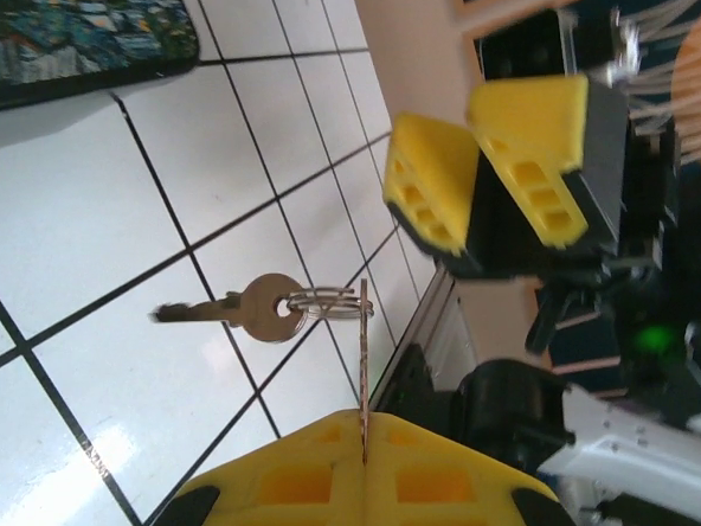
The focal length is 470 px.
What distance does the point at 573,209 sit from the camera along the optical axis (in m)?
0.157

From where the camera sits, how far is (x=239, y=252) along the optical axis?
0.998 feet

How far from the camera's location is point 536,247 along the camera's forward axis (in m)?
0.201

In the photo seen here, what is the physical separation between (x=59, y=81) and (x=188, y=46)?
0.058 metres

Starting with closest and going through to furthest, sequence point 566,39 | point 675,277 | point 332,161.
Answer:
point 566,39
point 675,277
point 332,161

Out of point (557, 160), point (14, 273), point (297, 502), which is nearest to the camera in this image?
point (297, 502)

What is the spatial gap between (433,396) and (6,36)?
40.2cm

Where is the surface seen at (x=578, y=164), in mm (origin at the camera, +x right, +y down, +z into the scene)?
(71, -31, 144)

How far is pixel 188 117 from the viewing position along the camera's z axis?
0.933ft

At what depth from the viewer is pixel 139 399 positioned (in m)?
0.224

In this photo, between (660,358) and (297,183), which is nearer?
(660,358)

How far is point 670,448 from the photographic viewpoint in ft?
1.118

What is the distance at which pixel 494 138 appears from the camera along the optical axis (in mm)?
149

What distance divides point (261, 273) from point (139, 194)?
10.0cm

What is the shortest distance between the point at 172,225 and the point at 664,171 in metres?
0.237

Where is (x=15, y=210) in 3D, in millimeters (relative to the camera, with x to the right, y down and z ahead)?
(-136, -21, 190)

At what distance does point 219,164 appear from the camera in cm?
30.1

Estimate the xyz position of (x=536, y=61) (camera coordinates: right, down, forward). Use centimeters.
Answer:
(8.8, -9.5, 22.0)

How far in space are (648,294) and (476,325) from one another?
51.0 cm

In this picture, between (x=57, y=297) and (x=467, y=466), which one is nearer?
(x=467, y=466)

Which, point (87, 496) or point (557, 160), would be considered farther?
point (87, 496)

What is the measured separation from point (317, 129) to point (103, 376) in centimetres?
28.4

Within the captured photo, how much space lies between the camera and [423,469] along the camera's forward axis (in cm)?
7.0
